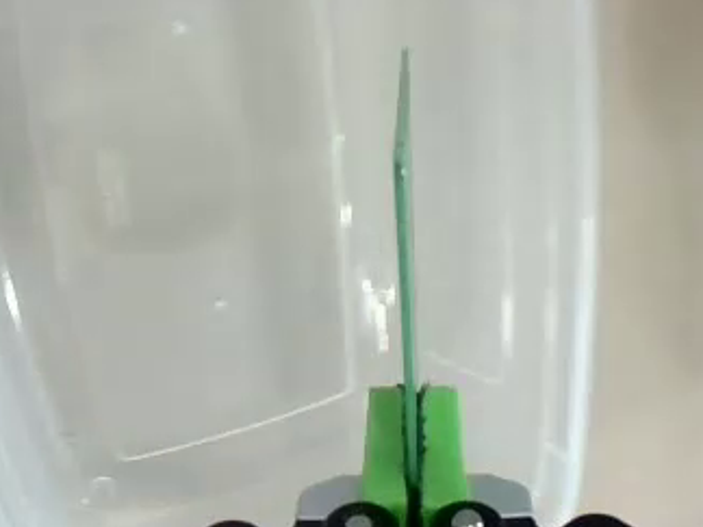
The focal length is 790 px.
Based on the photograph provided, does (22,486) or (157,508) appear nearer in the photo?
(22,486)

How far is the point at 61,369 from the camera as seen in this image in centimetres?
29.3

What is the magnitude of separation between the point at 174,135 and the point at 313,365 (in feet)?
0.40

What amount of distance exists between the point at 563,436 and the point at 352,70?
0.552 feet

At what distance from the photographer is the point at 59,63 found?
0.26 meters

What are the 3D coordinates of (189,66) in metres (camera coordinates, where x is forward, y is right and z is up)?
(0.279, -0.060, 0.072)

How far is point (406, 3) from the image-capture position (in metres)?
0.31

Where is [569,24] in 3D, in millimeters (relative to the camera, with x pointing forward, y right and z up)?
(351, 103, 113)

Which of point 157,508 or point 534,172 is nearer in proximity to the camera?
point 157,508

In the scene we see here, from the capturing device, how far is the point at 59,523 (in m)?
0.31

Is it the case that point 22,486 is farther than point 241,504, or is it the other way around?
point 241,504

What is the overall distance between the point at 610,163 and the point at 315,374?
0.608 feet

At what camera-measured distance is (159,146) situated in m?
0.28

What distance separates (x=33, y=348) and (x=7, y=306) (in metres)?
0.02

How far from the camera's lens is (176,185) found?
0.29m

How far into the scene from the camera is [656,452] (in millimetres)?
491

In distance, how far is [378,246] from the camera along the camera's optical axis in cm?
33.9

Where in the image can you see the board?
[404, 228]
